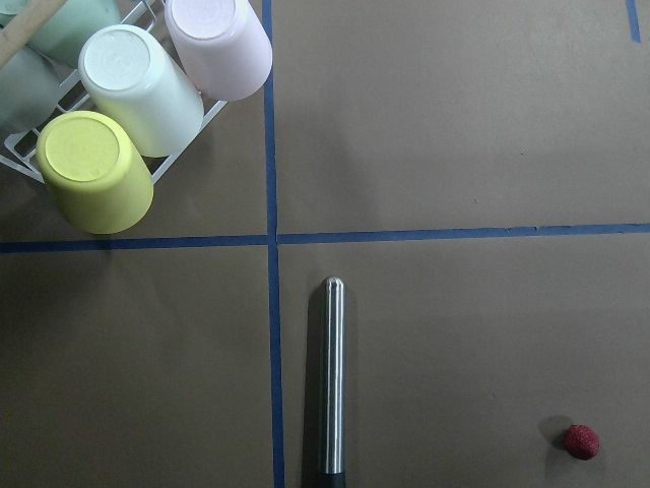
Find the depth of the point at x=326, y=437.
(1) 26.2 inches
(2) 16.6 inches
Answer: 2
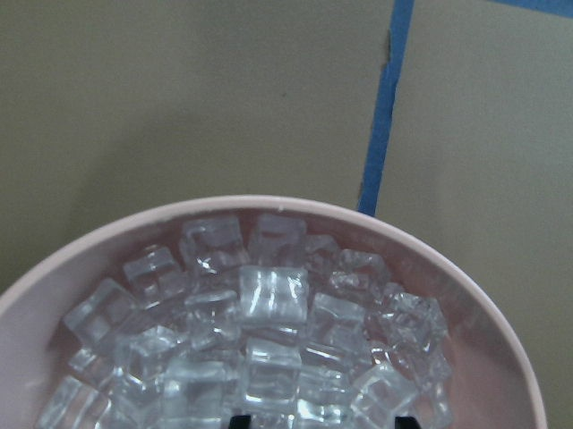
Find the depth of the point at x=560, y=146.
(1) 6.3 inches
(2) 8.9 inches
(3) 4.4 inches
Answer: 2
